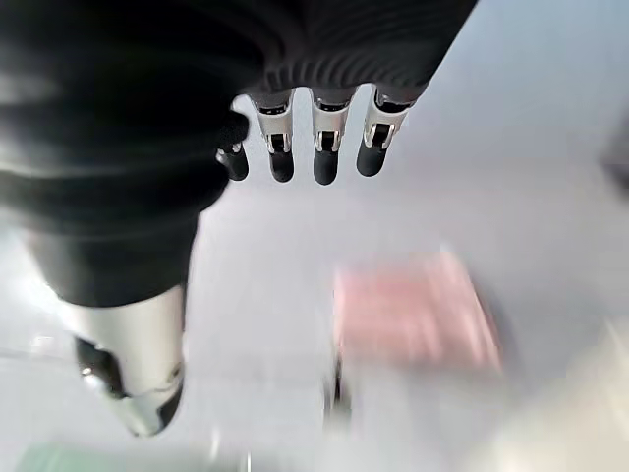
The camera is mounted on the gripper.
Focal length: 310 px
(1) Where along the depth axis is the surface at (330, 262), counting from the camera? A rough figure will do.
Solution: 97 centimetres
(2) Tell me if the surface at (547, 284) is farther away than the surface at (376, 57). Write 1 for yes and 0 for no.
Solution: 1
(3) I need to know: is the surface at (417, 399) nearer the camera than the surface at (266, 128) is? Write 1 for yes and 0 for no.
Solution: 0
